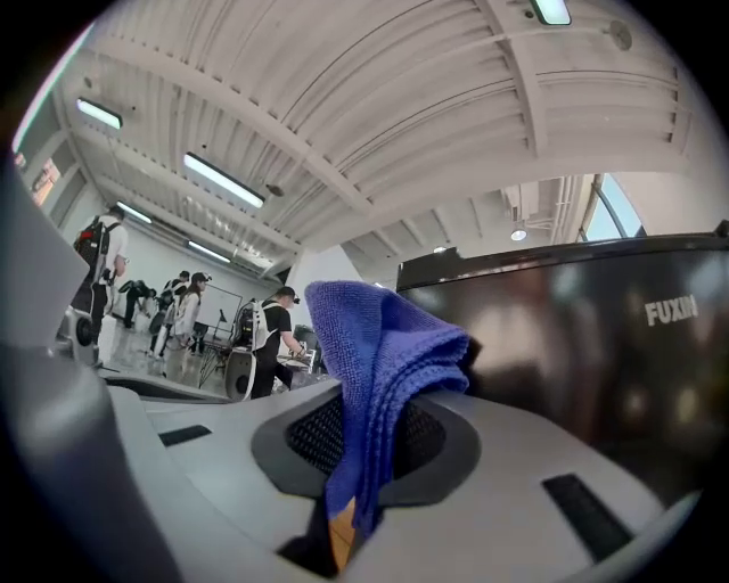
What's the distance to point (439,159) from the camera position in feet? Reply in plain English.
About 4.5 feet.
Depth of point (297,162) from the viewer in feet? Reply in plain English.
It's 4.6 feet away.
quick check: point (317,205) or point (415,280) closer to cam? Reply in plain English.
It's point (415,280).
Is point (428,412) more remote from the camera than point (417,290)? (yes/no)
no
Say the depth of point (311,351). Measure in feet. Reply in plain English.
It's 6.6 feet away.
